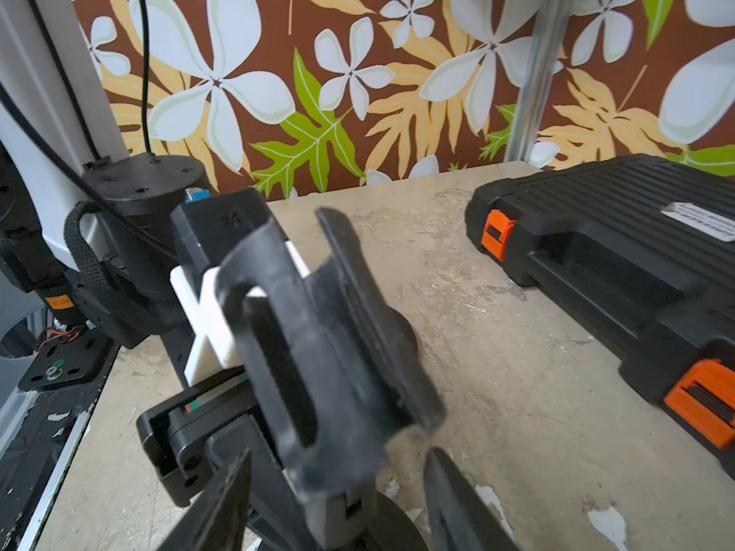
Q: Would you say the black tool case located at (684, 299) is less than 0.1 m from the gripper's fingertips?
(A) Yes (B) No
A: (B) No
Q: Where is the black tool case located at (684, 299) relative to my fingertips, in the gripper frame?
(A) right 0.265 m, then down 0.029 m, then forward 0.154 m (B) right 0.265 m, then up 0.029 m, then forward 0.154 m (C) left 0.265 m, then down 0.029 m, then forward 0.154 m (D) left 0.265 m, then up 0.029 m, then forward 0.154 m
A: (A) right 0.265 m, then down 0.029 m, then forward 0.154 m
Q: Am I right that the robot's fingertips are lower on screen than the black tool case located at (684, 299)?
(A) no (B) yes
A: (B) yes
